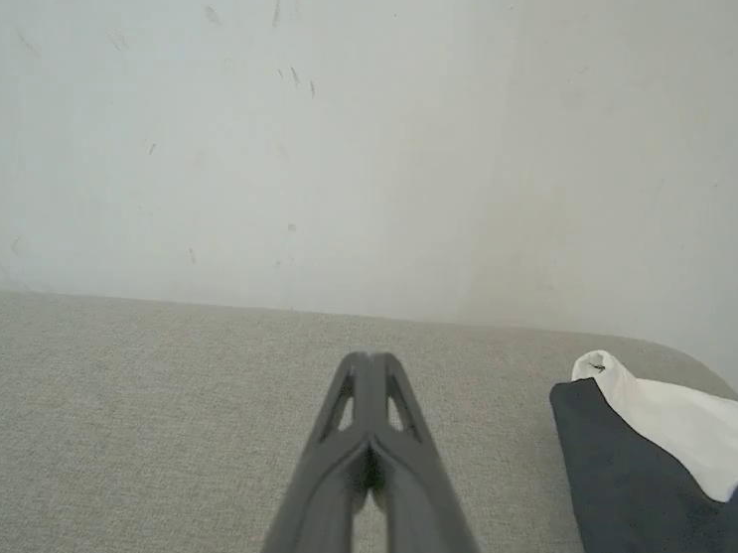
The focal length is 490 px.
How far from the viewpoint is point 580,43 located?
0.476 meters

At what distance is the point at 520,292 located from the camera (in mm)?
599

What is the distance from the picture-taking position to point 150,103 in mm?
525

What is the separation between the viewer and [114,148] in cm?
55.0

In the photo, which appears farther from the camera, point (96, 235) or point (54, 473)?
point (96, 235)

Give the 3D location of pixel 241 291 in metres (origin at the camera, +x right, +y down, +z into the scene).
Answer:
(-0.161, 0.020, 0.620)

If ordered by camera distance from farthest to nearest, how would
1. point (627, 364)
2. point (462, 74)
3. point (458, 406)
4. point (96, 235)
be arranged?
point (96, 235) > point (462, 74) > point (627, 364) > point (458, 406)

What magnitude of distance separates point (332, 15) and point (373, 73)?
2.56 inches

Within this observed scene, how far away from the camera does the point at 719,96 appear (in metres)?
0.488

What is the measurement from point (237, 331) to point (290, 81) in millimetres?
260

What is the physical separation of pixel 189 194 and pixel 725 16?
0.571 meters

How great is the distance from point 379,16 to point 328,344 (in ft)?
1.029

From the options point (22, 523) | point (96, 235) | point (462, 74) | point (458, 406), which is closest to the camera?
point (22, 523)

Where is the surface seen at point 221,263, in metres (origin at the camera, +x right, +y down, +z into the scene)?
(-0.181, -0.015, 0.604)

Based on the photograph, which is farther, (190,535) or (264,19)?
(264,19)

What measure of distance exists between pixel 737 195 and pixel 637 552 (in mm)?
473

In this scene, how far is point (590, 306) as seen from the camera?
0.603m

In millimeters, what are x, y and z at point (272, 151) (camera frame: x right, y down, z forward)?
(-105, -135, 540)

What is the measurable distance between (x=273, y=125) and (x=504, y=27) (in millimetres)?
248

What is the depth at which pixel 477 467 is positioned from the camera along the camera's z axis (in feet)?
0.978

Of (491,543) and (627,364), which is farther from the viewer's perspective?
(627,364)

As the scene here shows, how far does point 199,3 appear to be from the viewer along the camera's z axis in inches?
18.92

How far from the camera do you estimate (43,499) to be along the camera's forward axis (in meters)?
0.250
